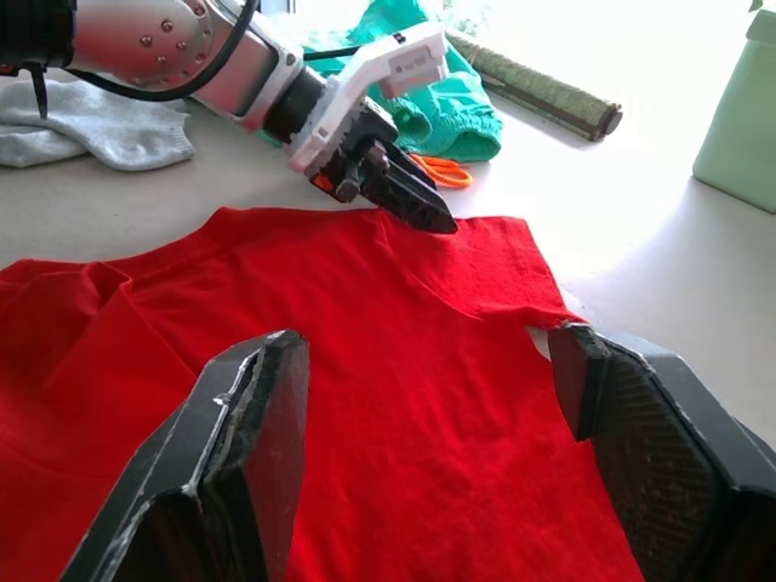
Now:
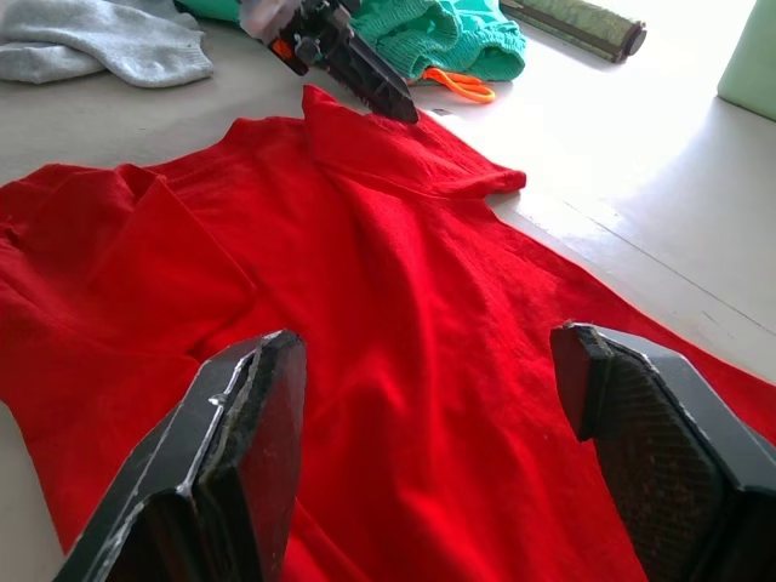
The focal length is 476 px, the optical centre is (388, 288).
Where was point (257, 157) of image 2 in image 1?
[228, 249]
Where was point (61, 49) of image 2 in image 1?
[46, 133]
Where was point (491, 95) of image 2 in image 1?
[468, 179]
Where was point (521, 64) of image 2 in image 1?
[498, 146]
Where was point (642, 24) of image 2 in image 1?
[617, 106]
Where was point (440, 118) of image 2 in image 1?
hidden
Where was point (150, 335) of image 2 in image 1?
[98, 456]
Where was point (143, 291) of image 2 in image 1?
[96, 406]
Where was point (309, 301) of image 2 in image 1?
hidden
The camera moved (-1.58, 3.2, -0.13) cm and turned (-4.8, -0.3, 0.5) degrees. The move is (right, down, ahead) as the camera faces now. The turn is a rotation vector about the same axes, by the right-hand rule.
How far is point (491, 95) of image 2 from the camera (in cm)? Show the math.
In image 1: (468, 179)
Lens distortion: small
Without the rotation = (468, 179) rotated by (4.8, 0.3, -0.5) degrees = (471, 135)
Shift in y = 135 - 95 = 40 px
Pixels from centre = 135 - 288 = -153 px
Depth = (focal length · move down - pixels from centre · move ahead) / shift = (476 · 3.2 - (-153) · (-0.13)) / 40 = (1523.2 - 19.89) / 40 = 1503.31 / 40 = 37.6 cm
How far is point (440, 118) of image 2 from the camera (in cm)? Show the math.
In image 1: hidden, so can't triangulate
Estimated depth ≈ 34.5 cm
